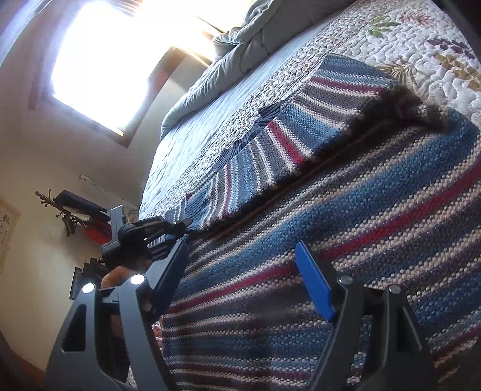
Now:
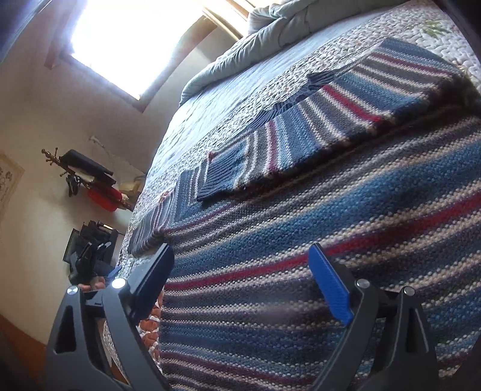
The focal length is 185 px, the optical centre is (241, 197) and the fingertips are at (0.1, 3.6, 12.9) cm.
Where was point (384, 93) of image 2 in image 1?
[315, 126]
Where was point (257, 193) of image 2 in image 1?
[218, 231]
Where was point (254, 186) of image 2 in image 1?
[214, 227]
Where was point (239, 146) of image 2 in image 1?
[206, 187]
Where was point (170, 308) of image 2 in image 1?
[169, 328]
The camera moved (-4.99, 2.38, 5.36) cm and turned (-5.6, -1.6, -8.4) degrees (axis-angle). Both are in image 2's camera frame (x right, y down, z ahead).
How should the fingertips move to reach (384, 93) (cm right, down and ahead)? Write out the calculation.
In image 1: (315, 126)
Lens distortion: too large to triangulate
Estimated depth ≈ 13.0 cm
Right of the camera ≈ 15.4 cm
Down from the camera ≈ -11.3 cm
Offset = (right, down, depth) − fingertips = (15.4, -11.3, 13.0) − (0.1, 3.6, 12.9) = (15.3, -14.9, 0.1) cm
Between the fingers? no
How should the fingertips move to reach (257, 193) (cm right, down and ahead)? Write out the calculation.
In image 1: (218, 231)
Lens distortion: small
Corrected for the turn = (218, 231) rotated by (5.6, 1.6, 8.4) degrees = (220, 209)
Parallax in x = 220 − 257 = -37 px
Pixels from centre = 220 − 241 = -21 px
Depth = (focal length × move right − pixels from centre × move ahead) ÷ parallax = (185 × (-4.99) − (-21) × 5.36) ÷ (-37) = (-923.15 − (-112.56)) ÷ (-37) = -810.59 ÷ (-37) = 21.9 cm
Right of the camera = (x − centre x) × depth ÷ focal length = (257 − 241) × 21.9 ÷ 185 = 1.9 cm
Down from the camera = (y − centre y) × depth ÷ focal length = (193 − 197) × 21.9 ÷ 185 = -0.5 cm
Offset = (right, down, depth) − fingertips = (1.9, -0.5, 21.9) − (0.1, 3.6, 12.9) = (1.8, -4.1, 9.0) cm
Between the fingers? no
